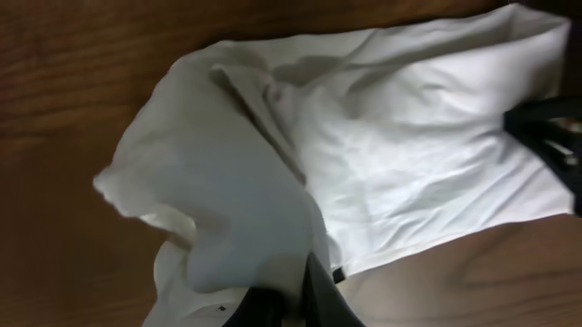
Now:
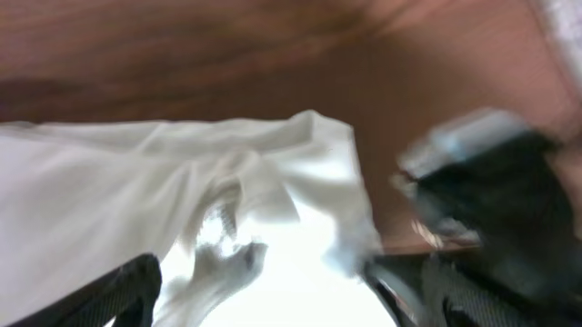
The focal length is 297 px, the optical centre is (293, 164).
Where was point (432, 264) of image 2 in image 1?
on the gripper
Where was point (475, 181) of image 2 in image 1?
moved
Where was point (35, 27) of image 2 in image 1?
out of view
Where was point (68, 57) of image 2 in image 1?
out of view
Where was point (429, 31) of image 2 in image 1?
out of view
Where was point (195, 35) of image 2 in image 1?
out of view
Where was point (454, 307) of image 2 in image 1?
on the gripper
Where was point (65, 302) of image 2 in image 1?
on the gripper
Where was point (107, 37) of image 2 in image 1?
out of view
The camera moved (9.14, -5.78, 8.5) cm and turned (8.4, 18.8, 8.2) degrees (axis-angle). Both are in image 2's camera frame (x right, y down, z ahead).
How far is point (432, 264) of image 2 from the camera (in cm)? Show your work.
In image 1: it moves with the camera, so can't triangulate
Depth by eye ~ 9.1 cm
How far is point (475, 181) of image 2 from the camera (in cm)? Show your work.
In image 1: it moved, so can't triangulate
Depth by eye ~ 8.2 cm
